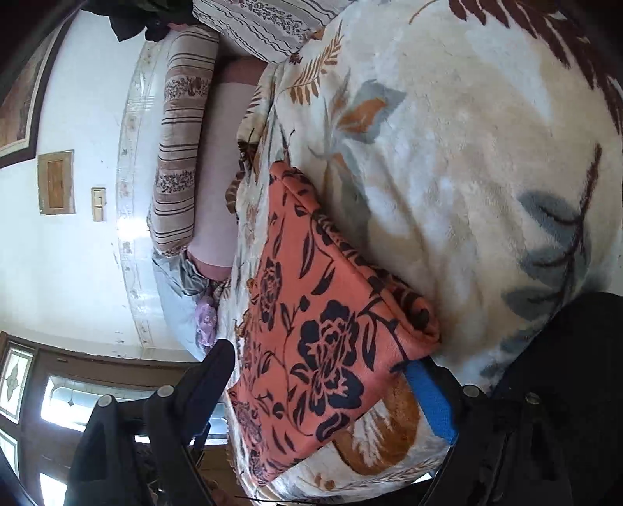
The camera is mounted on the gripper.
depth at the spot at pixel (133, 300):
1070 mm
3D distance between the spot at pixel (275, 396) and the spot at pixel (471, 275):
195 mm
3D dist the spot at pixel (181, 411) to the spot at pixel (360, 369):
78 mm
